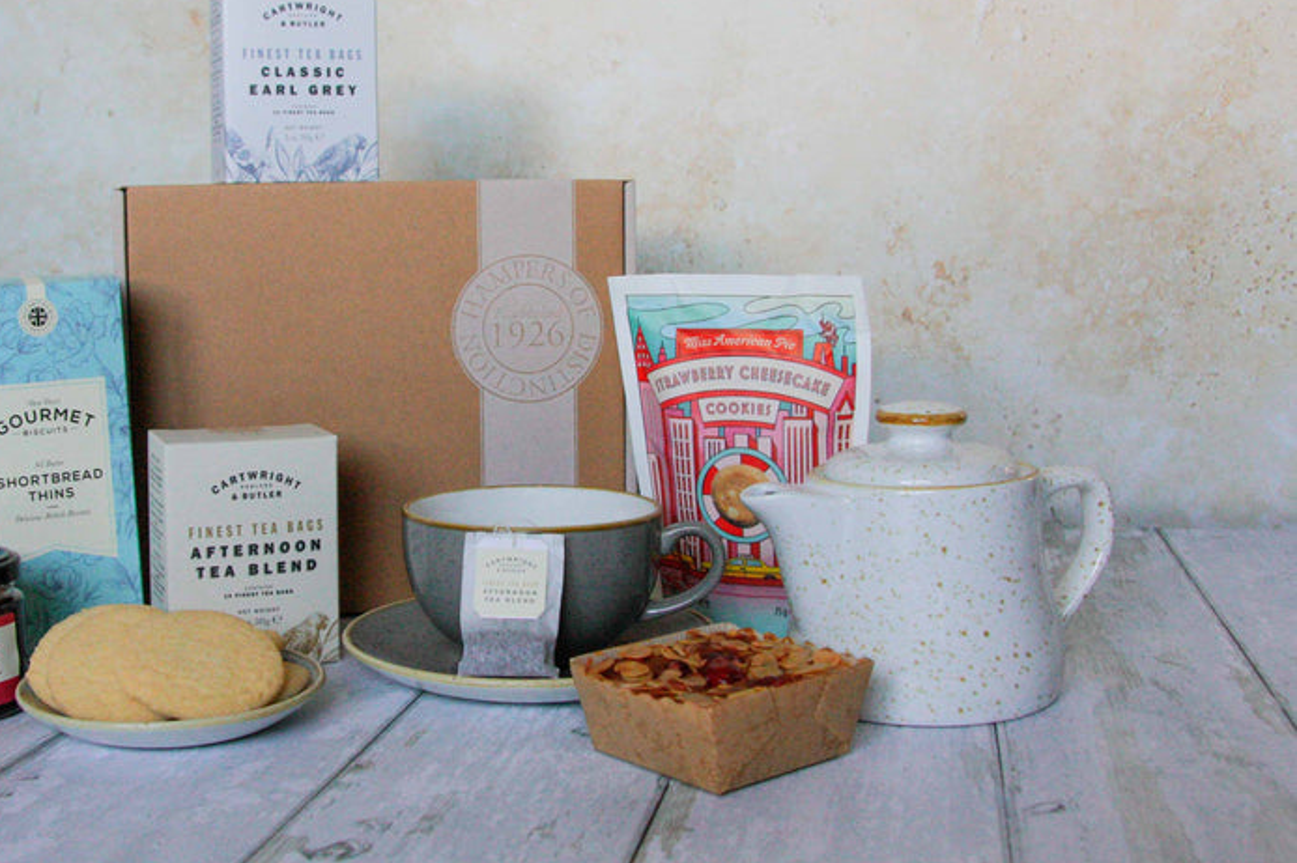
- Estimate depth: the cake in cardboard tray.
- approx. 0.983 meters
- Estimate depth: the ceramic saucer seen at (440, 656).
- approx. 1.125 meters
- Estimate depth: the cardboard gift box seen at (387, 337).
- approx. 1.252 meters
